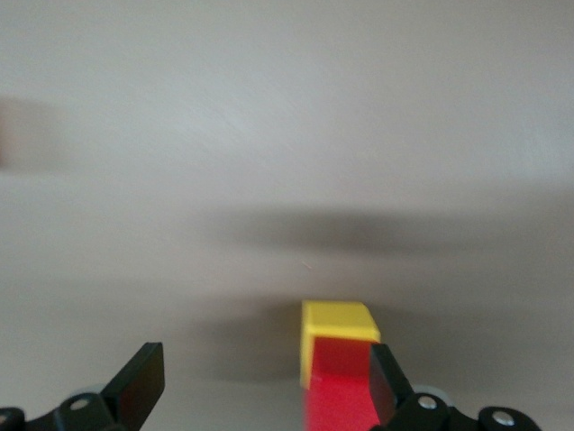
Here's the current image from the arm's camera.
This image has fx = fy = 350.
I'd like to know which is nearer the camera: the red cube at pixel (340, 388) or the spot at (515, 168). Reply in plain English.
Checking the red cube at pixel (340, 388) against the spot at (515, 168), the one with less depth is the red cube at pixel (340, 388).
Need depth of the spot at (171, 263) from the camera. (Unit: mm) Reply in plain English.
The estimated depth of the spot at (171, 263) from the camera is 286 mm.
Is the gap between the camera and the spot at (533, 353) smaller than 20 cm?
No
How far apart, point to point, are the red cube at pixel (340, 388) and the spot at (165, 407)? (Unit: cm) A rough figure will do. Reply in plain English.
The distance from the red cube at pixel (340, 388) to the spot at (165, 407) is 18 cm.
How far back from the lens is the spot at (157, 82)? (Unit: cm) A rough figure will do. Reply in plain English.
From the lens, the spot at (157, 82) is about 27 cm away.
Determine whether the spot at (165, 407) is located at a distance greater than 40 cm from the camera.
No
